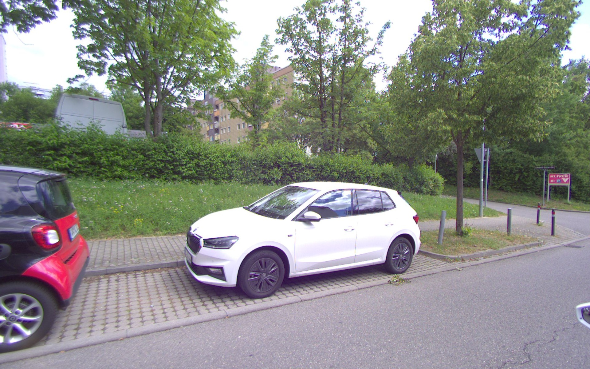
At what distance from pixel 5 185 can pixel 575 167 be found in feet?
99.2

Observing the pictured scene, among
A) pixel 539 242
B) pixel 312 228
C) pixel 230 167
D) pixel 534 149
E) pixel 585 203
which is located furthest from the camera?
pixel 534 149

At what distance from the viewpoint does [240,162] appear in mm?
11324

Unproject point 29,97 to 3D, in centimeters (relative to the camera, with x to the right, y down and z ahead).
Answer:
(-6435, -2054, 7255)

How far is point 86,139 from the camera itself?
27.7ft

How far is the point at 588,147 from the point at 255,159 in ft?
90.6

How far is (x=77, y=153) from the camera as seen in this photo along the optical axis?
8.41 metres

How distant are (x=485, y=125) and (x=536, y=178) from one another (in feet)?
68.0

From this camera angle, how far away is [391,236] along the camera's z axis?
5.13 metres

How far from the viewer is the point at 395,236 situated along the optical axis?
514 cm

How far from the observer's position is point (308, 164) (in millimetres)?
13338

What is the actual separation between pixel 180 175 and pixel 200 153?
3.15ft

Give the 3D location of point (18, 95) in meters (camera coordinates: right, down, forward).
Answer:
(-66.77, -20.92, 72.52)

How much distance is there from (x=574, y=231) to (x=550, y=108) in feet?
54.7

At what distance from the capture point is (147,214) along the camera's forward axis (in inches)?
283

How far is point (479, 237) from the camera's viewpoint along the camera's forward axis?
7.77 meters

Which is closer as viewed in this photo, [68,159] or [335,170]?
[68,159]

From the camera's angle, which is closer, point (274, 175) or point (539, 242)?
point (539, 242)

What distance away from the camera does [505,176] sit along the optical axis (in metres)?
24.7

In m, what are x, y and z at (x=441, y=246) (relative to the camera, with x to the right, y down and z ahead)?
(3.18, 1.26, 6.67)

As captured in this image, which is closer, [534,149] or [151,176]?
[151,176]

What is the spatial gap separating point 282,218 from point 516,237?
7455 mm

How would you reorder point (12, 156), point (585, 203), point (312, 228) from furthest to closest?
point (585, 203), point (12, 156), point (312, 228)
